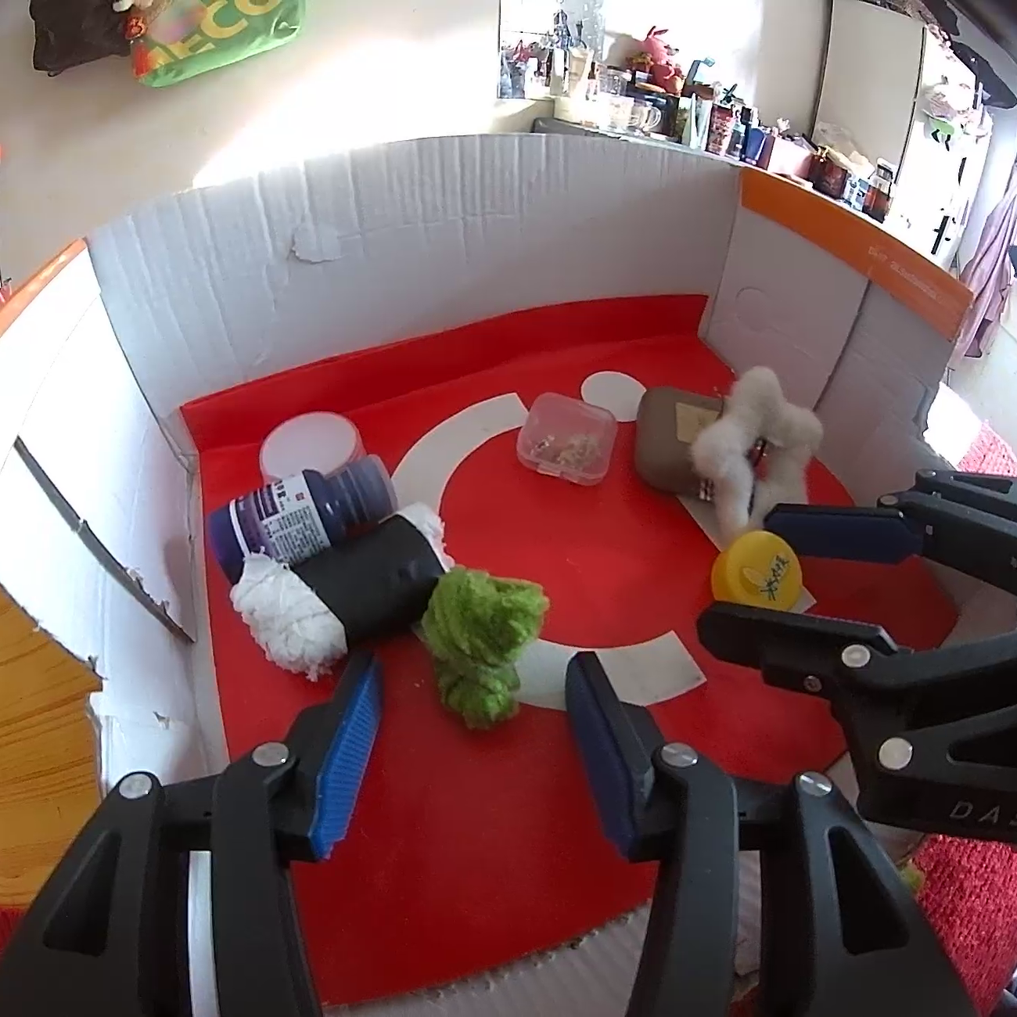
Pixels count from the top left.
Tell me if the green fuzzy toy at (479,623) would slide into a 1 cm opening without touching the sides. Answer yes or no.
No

